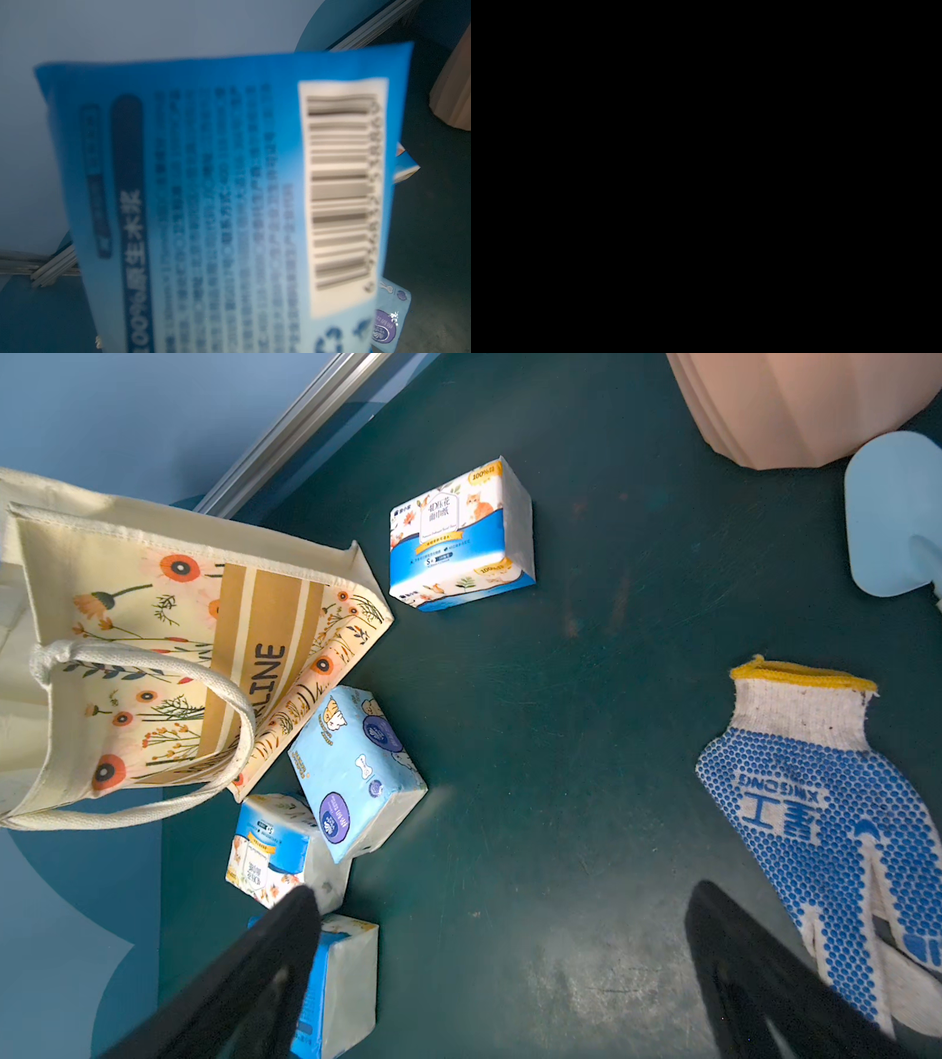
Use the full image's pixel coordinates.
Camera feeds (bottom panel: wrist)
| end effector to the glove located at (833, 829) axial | 117 mm |
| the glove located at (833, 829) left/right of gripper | right |
